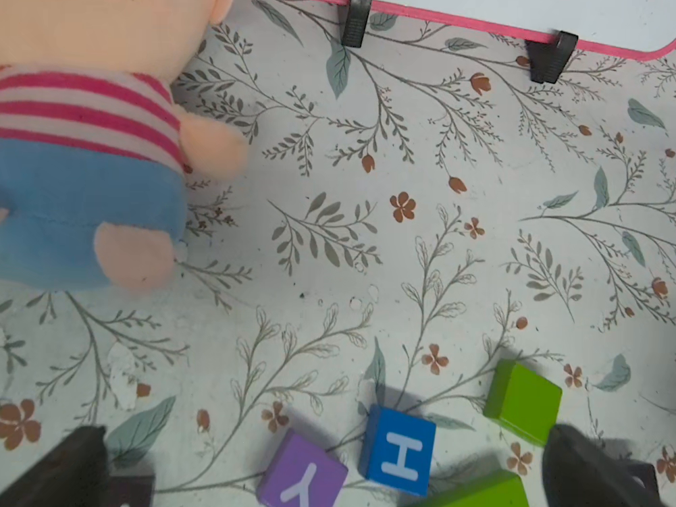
Query: Euclidean distance, fingertips → the striped shirt near (55, 79)?
Result: 0.154 m.
